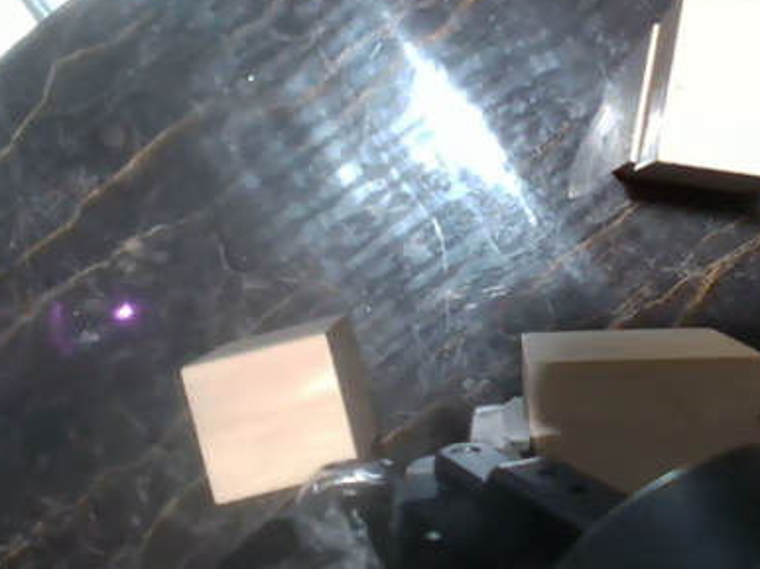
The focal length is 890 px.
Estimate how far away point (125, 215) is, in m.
0.350
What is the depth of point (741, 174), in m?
0.253
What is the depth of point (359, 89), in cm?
34.9
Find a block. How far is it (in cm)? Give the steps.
Location: (276, 388)
Endpoints: (195, 431), (364, 388)
Span in pixels = √((364 - 195)² + (431 - 388)²) = 174 px
True span ≈ 6.0 cm
Distance from the camera = focal length · true span / span in pixels = 890 · 6.0 / 174 = 30.7 cm
